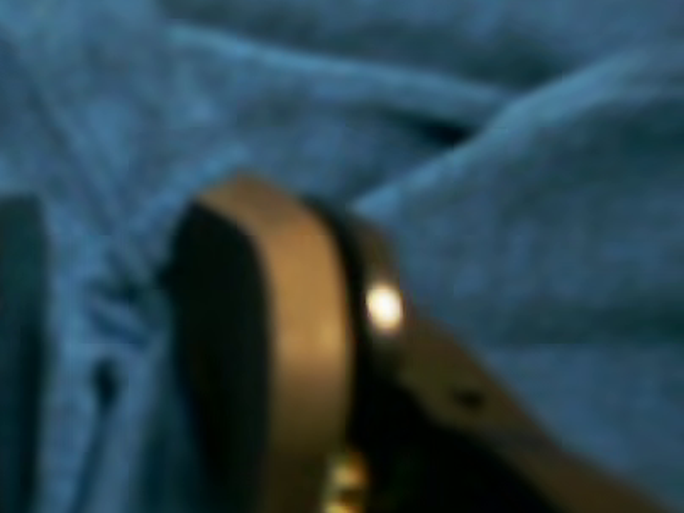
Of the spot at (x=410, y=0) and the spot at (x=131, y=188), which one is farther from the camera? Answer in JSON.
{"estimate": "spot at (x=410, y=0)"}
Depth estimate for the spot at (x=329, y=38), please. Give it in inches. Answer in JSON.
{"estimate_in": 5.3}
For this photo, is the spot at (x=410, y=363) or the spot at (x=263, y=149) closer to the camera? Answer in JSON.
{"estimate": "spot at (x=410, y=363)"}
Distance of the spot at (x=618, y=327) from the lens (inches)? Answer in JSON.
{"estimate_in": 5.8}
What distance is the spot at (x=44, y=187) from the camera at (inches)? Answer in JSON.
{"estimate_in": 4.0}
